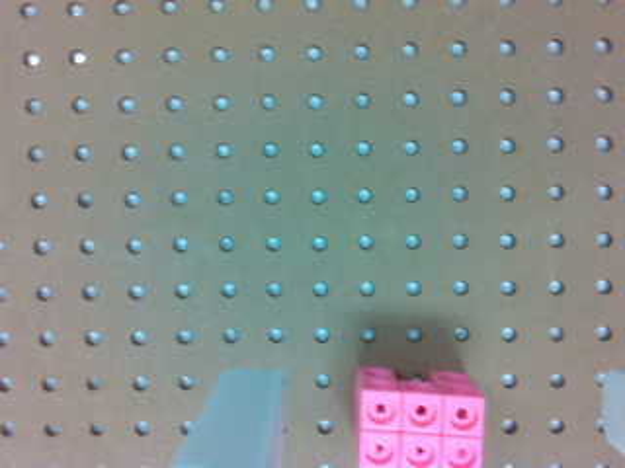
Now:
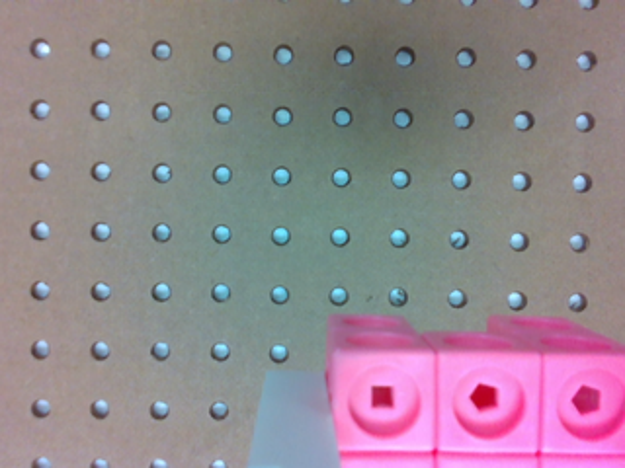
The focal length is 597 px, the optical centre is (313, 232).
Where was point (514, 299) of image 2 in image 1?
[507, 379]
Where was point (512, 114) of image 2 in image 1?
[499, 236]
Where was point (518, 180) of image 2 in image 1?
[506, 286]
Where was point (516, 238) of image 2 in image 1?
[506, 331]
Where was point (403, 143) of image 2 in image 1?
[414, 261]
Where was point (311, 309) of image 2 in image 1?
[347, 392]
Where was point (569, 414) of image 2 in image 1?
out of view
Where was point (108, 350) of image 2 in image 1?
[192, 428]
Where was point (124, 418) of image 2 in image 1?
out of view
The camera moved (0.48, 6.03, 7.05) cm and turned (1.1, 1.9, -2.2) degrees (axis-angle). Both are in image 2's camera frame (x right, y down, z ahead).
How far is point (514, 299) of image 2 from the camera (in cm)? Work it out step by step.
Match in image 1: (507, 379)
Lens distortion: small
With the camera's turn undone = (507, 379) rotated by (-1.1, -1.9, 2.2) degrees = (480, 397)
Parallax in y = 397 - 299 = 98 px
Pixels from centre = 397 - 232 = 165 px
Depth = (focal length · move down - pixels from centre · move ahead) / parallax = (597 · 6.03 - 165 · 7.05) / 98 = (3599.91 - 1163.25) / 98 = 2436.66 / 98 = 24.9 cm
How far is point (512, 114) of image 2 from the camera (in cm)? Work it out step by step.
Match in image 1: (499, 236)
Lens distortion: small
With the camera's turn undone = (499, 236) rotated by (-1.1, -1.9, 2.2) degrees = (477, 254)
Parallax in y = 254 - 114 = 140 px
Pixels from centre = 254 - 232 = 22 px
Depth = (focal length · move down - pixels from centre · move ahead) / parallax = (597 · 6.03 - 22 · 7.05) / 140 = (3599.91 - 155.1) / 140 = 3444.81 / 140 = 24.6 cm
